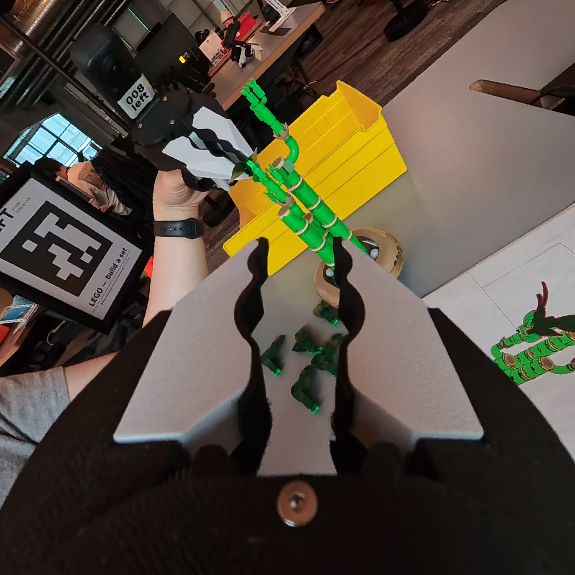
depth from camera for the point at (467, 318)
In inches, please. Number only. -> 11.5
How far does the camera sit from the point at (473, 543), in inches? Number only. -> 1.8
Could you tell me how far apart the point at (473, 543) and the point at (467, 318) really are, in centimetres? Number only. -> 27.8
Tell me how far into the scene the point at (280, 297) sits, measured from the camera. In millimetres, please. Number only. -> 505
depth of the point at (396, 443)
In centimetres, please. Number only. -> 6.5
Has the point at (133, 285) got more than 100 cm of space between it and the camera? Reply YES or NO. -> NO
